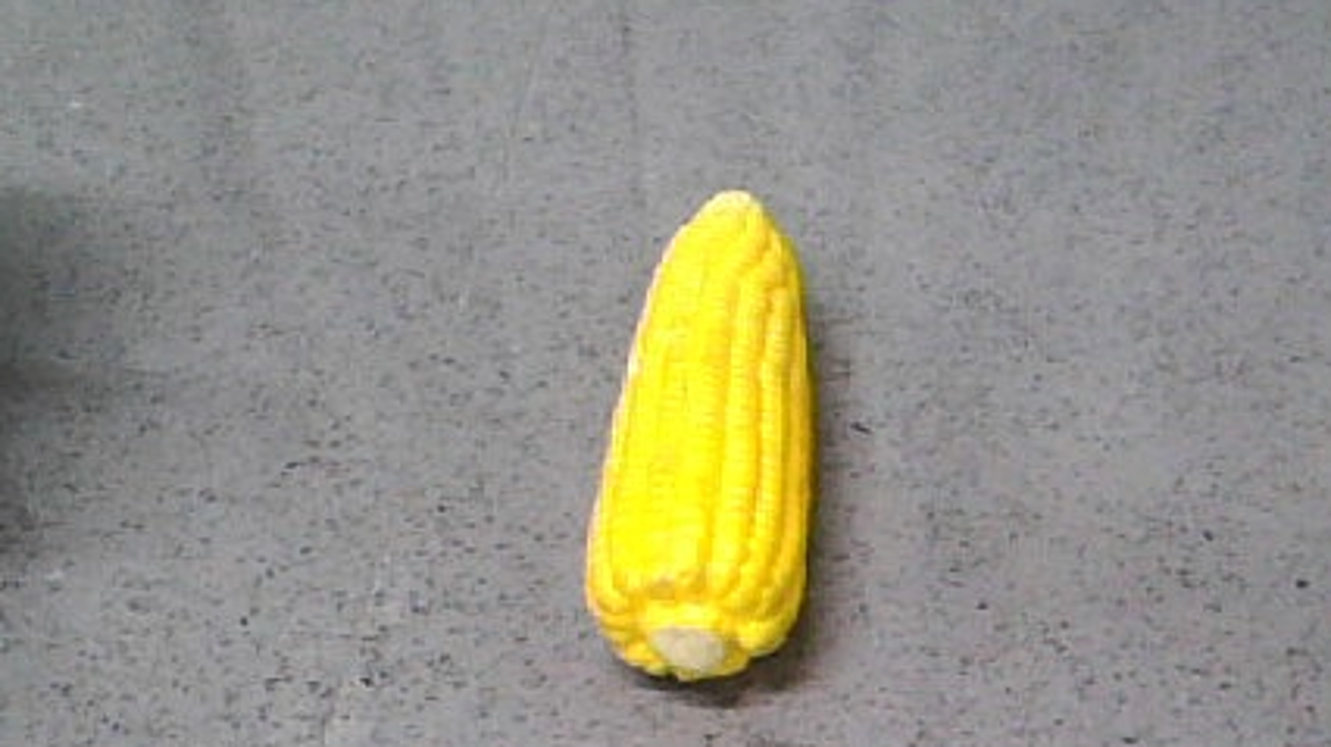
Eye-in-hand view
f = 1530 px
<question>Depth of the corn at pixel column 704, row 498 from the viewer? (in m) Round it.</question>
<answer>The corn at pixel column 704, row 498 sits about 0.35 m away.</answer>
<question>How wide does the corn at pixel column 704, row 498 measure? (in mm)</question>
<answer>Roughly 49 mm.</answer>
